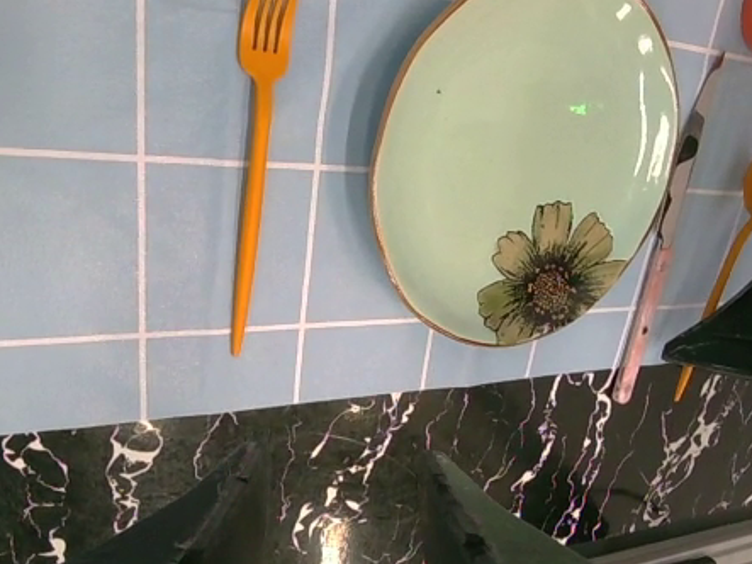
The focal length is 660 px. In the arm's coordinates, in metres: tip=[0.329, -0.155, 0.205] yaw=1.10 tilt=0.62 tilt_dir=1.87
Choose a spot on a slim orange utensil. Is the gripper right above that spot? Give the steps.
Slim orange utensil: pixel (272, 2)
Going straight down, the gripper lands at: (158, 250)
Error right in the image: about 0.058 m
Error up in the image: about 0.102 m
Image right, in the arm's axes = (cos(yaw), sin(yaw)) = (cos(1.10), sin(1.10)) = (0.454, 0.891)
Image up, in the arm's axes = (-sin(yaw), cos(yaw)) = (-0.891, 0.454)
Move = error right * image right + error up * image up = 0.058 * (0.454, 0.891) + 0.102 * (-0.891, 0.454) = (-0.065, 0.098) m
Goal = tip + move = (0.329, -0.155) + (-0.065, 0.098) = (0.264, -0.057) m
Distance to move = sqrt((-0.065)^2 + 0.098^2) = 0.118 m
Lined up (within 0.02 m)? 0.118 >= 0.02, so no
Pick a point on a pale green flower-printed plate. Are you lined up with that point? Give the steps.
Pale green flower-printed plate: pixel (525, 153)
Going straight down, the gripper lands at: (158, 250)
Error right in the image: about 0.199 m
Error up in the image: about 0.035 m
Image right, in the arm's axes = (cos(yaw), sin(yaw)) = (cos(1.10), sin(1.10)) = (0.454, 0.891)
Image up, in the arm's axes = (-sin(yaw), cos(yaw)) = (-0.891, 0.454)
Move = error right * image right + error up * image up = 0.199 * (0.454, 0.891) + 0.035 * (-0.891, 0.454) = (0.059, 0.193) m
Goal = tip + move = (0.329, -0.155) + (0.059, 0.193) = (0.388, 0.038) m
Distance to move = sqrt(0.059^2 + 0.193^2) = 0.202 m
Lined up (within 0.02 m)? 0.202 >= 0.02, so no
